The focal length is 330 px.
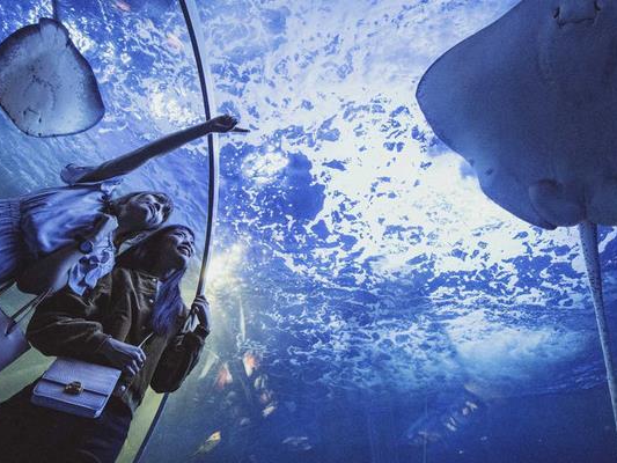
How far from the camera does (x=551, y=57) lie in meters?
2.50

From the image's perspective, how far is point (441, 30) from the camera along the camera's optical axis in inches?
170

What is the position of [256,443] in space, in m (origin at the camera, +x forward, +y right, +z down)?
(25.85, -4.18, 16.84)

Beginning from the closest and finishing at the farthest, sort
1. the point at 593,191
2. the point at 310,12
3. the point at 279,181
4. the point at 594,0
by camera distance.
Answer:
the point at 594,0
the point at 593,191
the point at 310,12
the point at 279,181

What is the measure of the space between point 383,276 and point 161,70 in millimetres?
7287

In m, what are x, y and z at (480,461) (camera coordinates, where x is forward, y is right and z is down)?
(36.14, 18.38, 24.62)

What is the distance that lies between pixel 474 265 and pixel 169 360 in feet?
28.0

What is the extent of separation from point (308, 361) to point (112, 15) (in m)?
14.8

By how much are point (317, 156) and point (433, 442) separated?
32095mm

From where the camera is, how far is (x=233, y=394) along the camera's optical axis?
19423 millimetres

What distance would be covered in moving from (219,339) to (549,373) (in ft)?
53.3

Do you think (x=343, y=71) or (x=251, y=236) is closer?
(x=343, y=71)

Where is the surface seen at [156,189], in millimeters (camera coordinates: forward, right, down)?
(7310, -3463, -961)

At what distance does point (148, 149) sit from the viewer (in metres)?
1.85

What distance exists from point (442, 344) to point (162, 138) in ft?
47.5

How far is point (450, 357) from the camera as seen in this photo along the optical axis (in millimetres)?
14956

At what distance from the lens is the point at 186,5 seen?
246 centimetres

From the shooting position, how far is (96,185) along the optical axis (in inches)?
68.9

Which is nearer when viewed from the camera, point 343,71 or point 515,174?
point 515,174

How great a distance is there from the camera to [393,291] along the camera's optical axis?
400 inches

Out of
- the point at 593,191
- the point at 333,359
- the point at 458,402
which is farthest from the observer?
the point at 458,402

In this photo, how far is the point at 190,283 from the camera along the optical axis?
10048 mm

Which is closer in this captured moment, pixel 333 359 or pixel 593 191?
pixel 593 191
